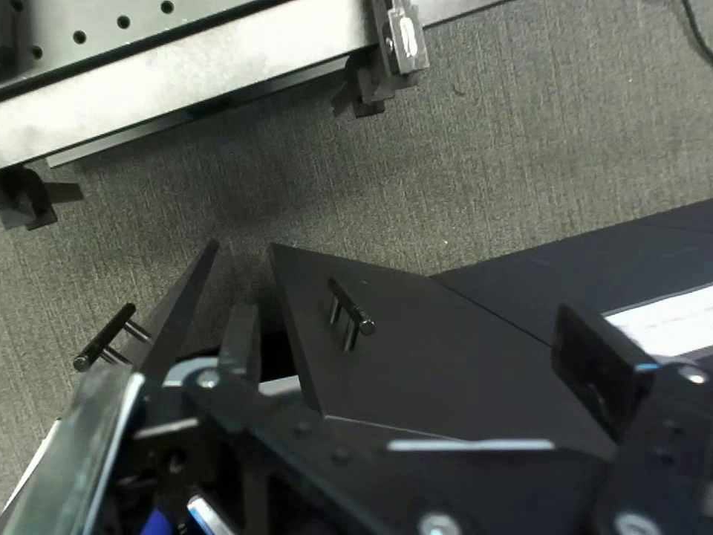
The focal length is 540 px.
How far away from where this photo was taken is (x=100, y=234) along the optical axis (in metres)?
1.071

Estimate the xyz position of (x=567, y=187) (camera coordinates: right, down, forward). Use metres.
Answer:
(0.411, -0.157, 1.108)

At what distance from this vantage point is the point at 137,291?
1099mm

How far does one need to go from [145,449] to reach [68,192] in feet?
1.456

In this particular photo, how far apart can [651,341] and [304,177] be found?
2.374 feet

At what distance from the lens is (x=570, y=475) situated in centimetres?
9.2

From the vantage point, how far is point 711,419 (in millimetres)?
99

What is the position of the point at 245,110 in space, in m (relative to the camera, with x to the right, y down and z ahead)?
(-0.222, -0.313, 1.072)

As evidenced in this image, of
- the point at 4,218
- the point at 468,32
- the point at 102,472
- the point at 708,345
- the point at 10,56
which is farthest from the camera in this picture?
the point at 468,32

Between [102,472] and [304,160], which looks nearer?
[102,472]

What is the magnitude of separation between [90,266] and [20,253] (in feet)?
0.448

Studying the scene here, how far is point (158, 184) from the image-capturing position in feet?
3.520

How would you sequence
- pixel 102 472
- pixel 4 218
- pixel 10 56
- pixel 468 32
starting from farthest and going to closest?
pixel 468 32 → pixel 4 218 → pixel 10 56 → pixel 102 472

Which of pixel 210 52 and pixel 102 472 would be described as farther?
pixel 210 52

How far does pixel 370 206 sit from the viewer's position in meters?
1.129

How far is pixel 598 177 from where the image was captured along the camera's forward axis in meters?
1.109

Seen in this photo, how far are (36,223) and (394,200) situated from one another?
2.584ft

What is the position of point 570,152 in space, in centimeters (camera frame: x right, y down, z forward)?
(41.4, -22.3, 109.7)

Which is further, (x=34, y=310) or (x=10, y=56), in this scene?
(x=34, y=310)

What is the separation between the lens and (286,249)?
3.441ft

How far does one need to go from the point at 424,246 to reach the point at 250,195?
36.7 centimetres

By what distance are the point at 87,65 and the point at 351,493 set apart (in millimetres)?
335

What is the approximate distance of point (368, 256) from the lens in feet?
3.753
